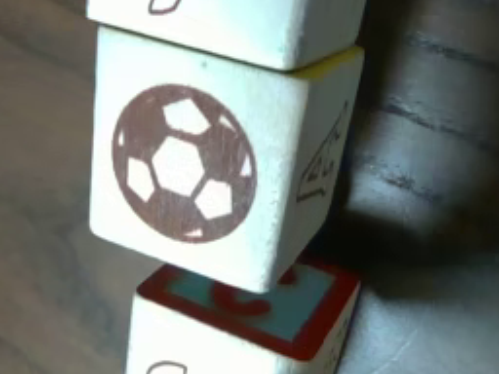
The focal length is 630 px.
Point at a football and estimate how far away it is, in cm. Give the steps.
Location: (184, 156)
Opposite edges: (185, 86), (185, 240)
Size in the image = 240 - 86 = 154 px
Physical size: about 2.1 cm
Depth = focal length * physical size / size in the image = 630 * 2.1 / 154 = 8.6 cm
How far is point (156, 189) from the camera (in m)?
0.09
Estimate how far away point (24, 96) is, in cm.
12.6
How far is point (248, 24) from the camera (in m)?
0.07
